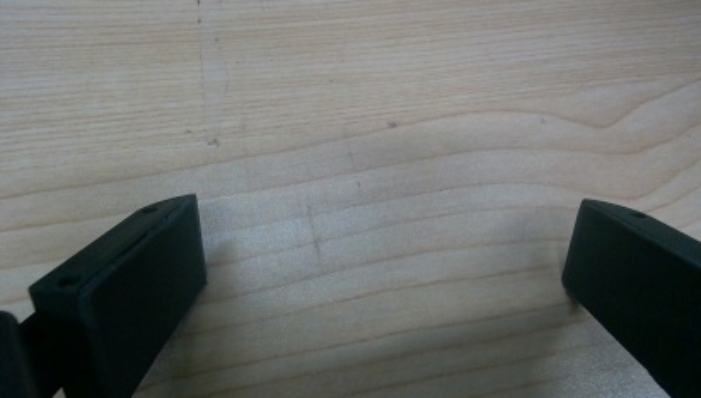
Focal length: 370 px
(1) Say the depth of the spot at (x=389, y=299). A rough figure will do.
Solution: ~10 cm
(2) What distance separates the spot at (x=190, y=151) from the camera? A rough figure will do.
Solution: ~11 cm
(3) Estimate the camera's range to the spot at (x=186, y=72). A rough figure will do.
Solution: ~13 cm
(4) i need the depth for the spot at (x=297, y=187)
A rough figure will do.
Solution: ~11 cm
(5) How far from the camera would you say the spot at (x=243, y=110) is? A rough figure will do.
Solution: ~12 cm
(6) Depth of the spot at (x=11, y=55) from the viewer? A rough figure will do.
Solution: ~13 cm
